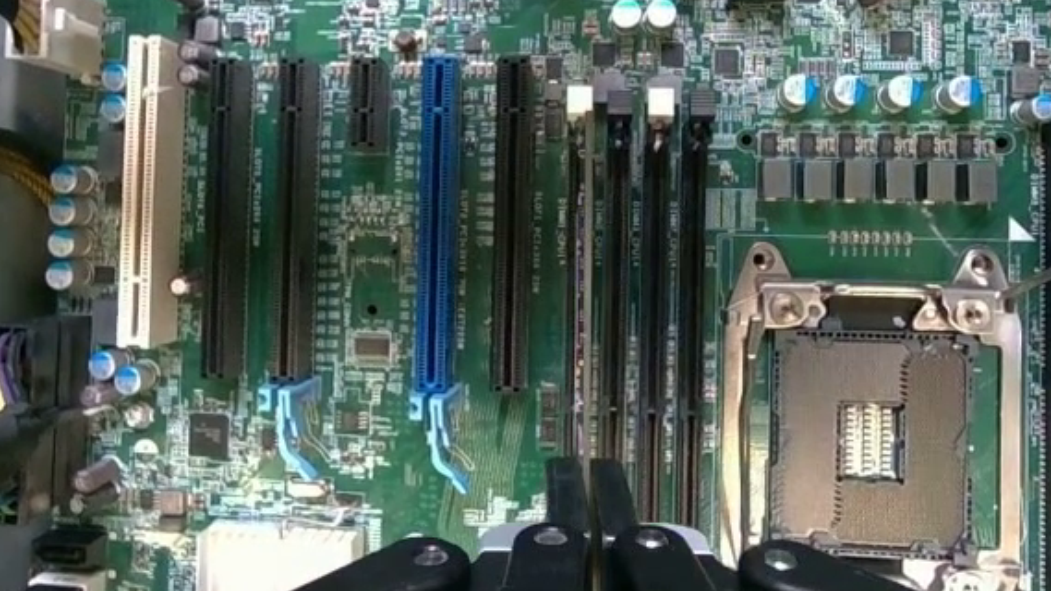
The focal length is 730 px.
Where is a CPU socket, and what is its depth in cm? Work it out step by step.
Position in the image: (872, 420)
Opposite edges: (721, 429), (1022, 434)
Span in the image = √((1022 - 721)² + (434 - 429)²) = 301 px
True span ≈ 7.8 cm
Distance from the camera = focal length · true span / span in the image = 730 · 7.8 / 301 = 18.9 cm
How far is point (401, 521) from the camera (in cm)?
20.3
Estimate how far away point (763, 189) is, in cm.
19.4
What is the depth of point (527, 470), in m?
0.20
